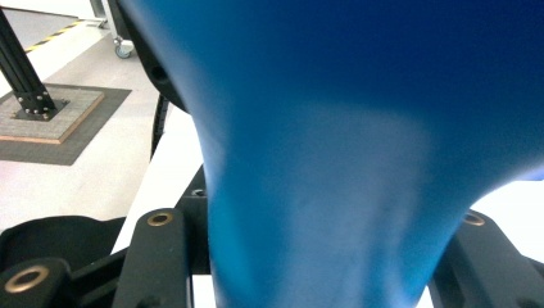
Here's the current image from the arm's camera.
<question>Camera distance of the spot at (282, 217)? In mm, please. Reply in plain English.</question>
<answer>Looking through the camera, the spot at (282, 217) is about 55 mm away.</answer>
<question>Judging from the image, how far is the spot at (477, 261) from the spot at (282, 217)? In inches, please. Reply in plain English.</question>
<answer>Taking depth into account, the spot at (477, 261) and the spot at (282, 217) are 2 in apart.</answer>
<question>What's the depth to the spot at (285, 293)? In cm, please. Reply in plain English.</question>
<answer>The spot at (285, 293) is at a depth of 7 cm.</answer>
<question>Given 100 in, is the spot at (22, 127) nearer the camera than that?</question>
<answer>yep</answer>
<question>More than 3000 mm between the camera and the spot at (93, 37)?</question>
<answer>nope</answer>
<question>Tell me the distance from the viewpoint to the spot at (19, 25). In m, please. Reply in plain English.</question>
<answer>Measured from the camera, the spot at (19, 25) is 1.86 m away.</answer>
